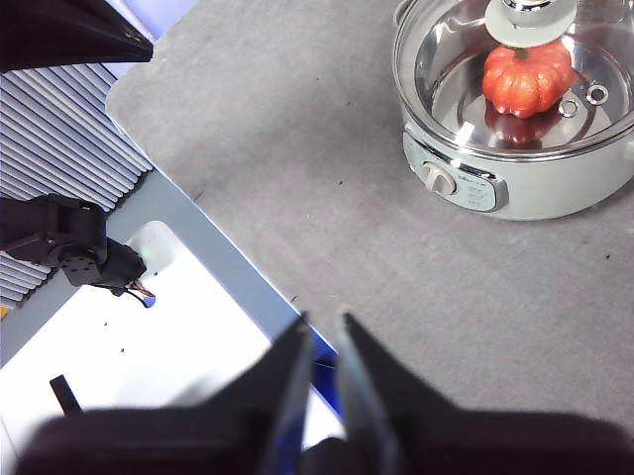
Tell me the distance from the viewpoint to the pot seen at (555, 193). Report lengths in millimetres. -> The pot seen at (555, 193) sits 399 mm from the camera.
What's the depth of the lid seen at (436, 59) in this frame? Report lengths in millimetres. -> The depth of the lid seen at (436, 59) is 489 mm.
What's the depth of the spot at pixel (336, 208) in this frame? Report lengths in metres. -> The spot at pixel (336, 208) is at a depth of 0.558 m.
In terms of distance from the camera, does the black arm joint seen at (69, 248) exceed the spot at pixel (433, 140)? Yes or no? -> yes
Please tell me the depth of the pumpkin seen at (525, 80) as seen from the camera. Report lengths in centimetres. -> In this image, the depth of the pumpkin seen at (525, 80) is roughly 42.2 cm.
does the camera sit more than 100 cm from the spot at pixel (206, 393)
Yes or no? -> no
